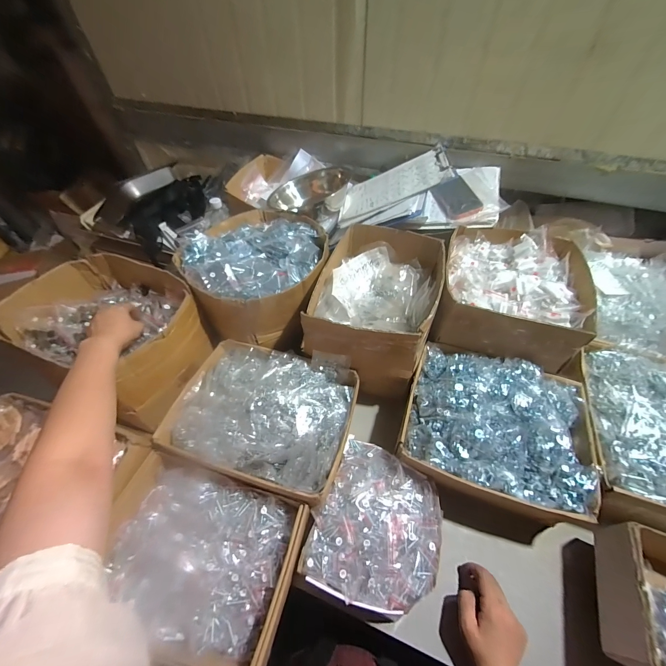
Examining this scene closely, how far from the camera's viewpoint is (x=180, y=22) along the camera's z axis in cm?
87.4

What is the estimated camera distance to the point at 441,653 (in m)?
0.435

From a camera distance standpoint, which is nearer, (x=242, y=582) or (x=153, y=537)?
(x=242, y=582)

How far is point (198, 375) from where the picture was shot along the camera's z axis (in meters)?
0.608

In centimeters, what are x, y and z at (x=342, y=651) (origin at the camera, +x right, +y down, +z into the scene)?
(1.7, 53.8, 49.5)

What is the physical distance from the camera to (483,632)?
0.408 meters

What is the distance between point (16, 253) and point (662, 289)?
3208mm

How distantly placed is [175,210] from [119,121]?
0.432 meters

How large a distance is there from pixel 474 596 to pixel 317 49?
120.9cm

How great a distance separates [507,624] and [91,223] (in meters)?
1.637

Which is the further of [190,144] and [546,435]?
[190,144]

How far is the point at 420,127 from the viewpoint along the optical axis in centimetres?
80.3

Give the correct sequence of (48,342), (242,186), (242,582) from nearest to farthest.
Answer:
(242,582) < (48,342) < (242,186)

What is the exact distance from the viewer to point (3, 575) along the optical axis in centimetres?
20.5

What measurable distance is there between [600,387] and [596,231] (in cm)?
48.6

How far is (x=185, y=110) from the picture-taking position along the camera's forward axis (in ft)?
3.318

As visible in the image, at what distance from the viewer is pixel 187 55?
0.915 metres

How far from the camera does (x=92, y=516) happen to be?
27.9cm

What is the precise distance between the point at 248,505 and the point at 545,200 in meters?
1.257

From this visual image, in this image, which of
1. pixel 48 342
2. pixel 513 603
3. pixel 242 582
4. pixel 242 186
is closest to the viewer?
pixel 242 582

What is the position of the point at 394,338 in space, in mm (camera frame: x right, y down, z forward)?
(112, 9, 533)

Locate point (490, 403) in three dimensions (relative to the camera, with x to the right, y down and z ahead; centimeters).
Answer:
(29.1, 13.0, 54.1)

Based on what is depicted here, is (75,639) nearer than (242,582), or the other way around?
(75,639)
